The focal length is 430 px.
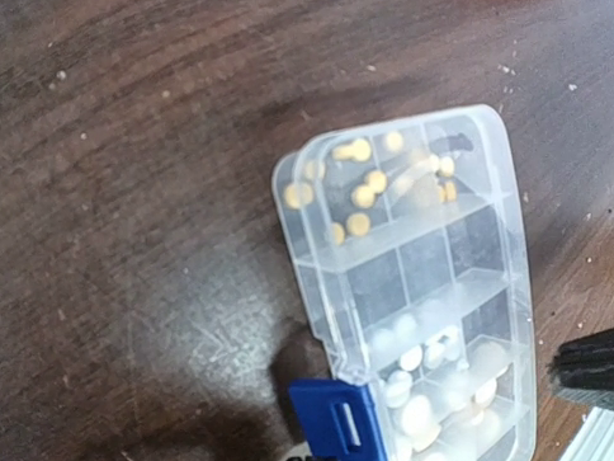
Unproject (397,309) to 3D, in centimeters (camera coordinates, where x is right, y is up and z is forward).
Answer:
(2.4, -2.0, 10.8)

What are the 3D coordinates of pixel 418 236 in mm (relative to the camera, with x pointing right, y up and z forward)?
(27, -1, 101)

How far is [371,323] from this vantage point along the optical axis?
4.13 inches

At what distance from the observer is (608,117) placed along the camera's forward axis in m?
0.199

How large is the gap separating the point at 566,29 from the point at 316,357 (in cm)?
19.9

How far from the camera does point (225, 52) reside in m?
0.091

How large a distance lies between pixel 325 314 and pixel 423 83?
76 mm

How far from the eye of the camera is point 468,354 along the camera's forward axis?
0.116m

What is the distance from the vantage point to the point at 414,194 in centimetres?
10.4

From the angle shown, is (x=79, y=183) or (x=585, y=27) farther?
(x=585, y=27)

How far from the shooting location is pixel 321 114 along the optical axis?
104 millimetres

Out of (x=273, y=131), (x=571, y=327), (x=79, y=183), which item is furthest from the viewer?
(x=571, y=327)

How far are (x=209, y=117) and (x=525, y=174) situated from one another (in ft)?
0.399

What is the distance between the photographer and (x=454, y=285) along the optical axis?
4.32 inches

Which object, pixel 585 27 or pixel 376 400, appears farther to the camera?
pixel 585 27

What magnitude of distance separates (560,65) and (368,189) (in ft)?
0.457

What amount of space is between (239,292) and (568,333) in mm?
166

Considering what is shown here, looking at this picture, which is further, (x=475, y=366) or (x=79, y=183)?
(x=475, y=366)

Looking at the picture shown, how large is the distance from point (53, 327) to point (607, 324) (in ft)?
0.859

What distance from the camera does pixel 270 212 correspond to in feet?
0.322

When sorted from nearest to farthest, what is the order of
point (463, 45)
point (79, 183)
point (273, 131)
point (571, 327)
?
1. point (79, 183)
2. point (273, 131)
3. point (463, 45)
4. point (571, 327)

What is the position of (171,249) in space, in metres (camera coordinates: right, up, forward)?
(-0.028, -0.004, 0.087)

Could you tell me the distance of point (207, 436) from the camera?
9.0 centimetres
